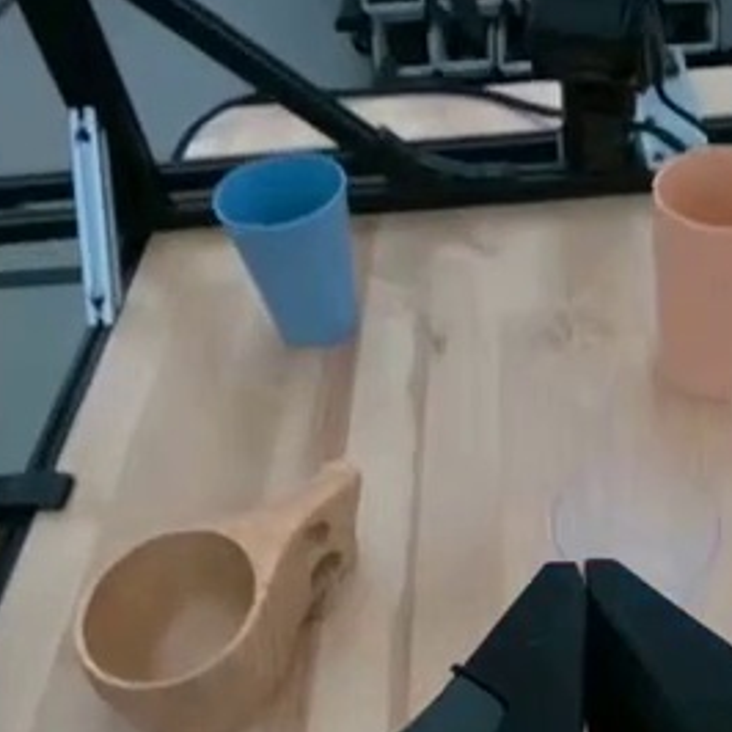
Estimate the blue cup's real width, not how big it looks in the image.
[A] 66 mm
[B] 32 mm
A
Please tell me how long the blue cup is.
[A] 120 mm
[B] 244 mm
A
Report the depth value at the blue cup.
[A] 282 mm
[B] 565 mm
B
